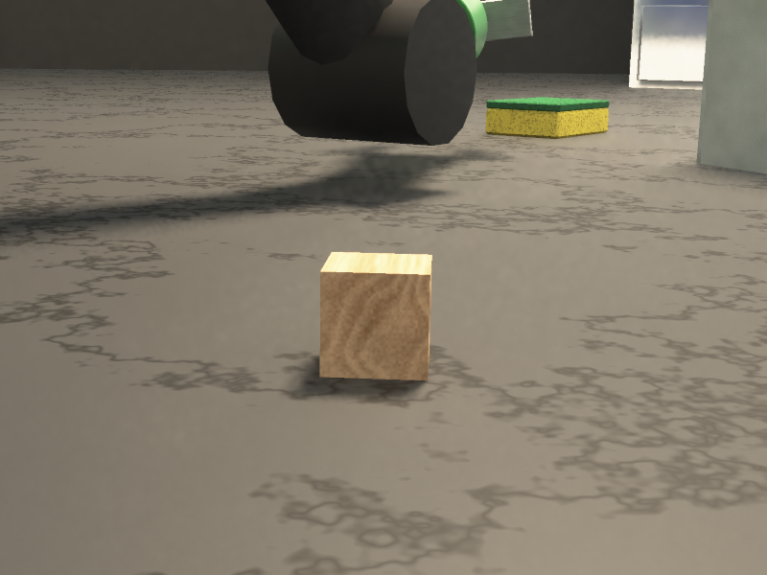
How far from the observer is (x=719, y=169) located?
2.111 feet

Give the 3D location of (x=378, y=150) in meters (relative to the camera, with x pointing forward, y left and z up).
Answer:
(0.717, 0.003, 0.087)

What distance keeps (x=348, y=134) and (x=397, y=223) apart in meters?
0.101

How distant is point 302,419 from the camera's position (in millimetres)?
201

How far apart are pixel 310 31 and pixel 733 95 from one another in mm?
283

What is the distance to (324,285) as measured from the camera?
0.222 meters

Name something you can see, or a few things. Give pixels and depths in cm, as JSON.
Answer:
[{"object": "sponge", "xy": [546, 117], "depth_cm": 83.6}]

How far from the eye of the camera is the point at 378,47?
47.5cm

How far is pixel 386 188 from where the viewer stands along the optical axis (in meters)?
0.529

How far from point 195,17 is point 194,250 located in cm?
247.2

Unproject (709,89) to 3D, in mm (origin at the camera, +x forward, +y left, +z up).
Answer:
(659, -191, 116)

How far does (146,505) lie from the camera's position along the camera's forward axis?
0.531 feet

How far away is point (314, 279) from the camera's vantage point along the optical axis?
12.62 inches

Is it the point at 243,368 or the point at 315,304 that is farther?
the point at 315,304

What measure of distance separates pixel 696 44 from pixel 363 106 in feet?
5.369

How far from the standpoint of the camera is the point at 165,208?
1.483ft

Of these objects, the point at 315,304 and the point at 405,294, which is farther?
the point at 315,304

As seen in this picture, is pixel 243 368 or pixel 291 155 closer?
pixel 243 368
